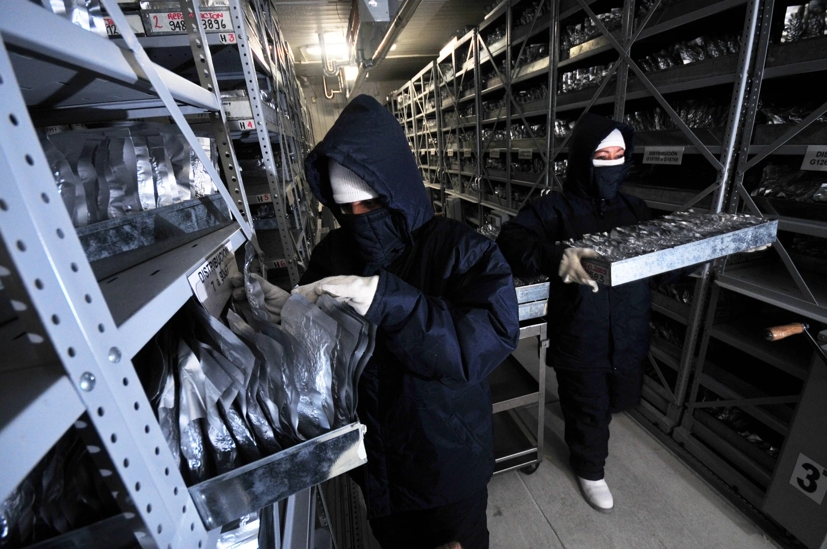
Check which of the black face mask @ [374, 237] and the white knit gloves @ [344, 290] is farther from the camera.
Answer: the black face mask
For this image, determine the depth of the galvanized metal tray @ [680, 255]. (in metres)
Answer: 1.125m
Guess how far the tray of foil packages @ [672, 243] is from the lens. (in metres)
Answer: 1.152m
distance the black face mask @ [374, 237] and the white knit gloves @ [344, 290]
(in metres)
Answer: 0.258m
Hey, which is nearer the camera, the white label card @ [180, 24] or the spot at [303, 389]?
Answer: the spot at [303, 389]
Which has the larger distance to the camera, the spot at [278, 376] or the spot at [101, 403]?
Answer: the spot at [278, 376]
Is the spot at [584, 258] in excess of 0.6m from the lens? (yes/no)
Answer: yes
